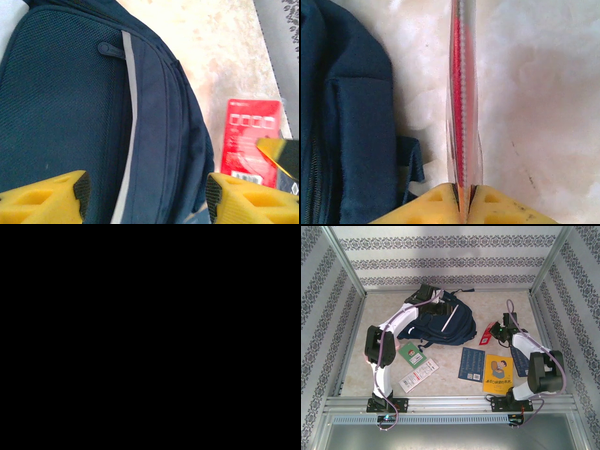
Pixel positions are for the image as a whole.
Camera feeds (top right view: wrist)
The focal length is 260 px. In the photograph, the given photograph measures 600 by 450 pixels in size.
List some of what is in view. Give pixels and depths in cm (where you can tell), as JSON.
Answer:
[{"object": "packet", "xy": [462, 76]}, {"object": "bag", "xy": [321, 108], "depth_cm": 17.8}]

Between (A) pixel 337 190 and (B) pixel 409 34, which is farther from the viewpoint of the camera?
(B) pixel 409 34

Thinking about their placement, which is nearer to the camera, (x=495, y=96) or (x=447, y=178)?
(x=495, y=96)

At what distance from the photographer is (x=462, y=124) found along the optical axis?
73 millimetres

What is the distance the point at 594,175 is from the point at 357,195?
0.137 meters

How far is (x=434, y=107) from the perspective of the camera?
19.5cm

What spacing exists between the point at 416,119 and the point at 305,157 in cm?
8.0

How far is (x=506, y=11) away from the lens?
0.514 feet

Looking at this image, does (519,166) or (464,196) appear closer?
(464,196)

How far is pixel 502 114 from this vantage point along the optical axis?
0.162 meters

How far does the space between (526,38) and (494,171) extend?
87 millimetres

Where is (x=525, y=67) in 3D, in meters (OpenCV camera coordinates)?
(0.046, -0.027, 0.152)

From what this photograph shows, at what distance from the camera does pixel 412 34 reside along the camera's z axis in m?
0.204

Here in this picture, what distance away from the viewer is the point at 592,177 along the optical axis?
134 millimetres

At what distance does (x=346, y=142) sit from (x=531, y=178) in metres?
0.117

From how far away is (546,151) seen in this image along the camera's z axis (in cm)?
14.8

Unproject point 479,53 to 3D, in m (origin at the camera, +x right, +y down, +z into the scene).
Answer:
(0.020, -0.039, 0.170)

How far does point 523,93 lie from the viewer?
154 millimetres
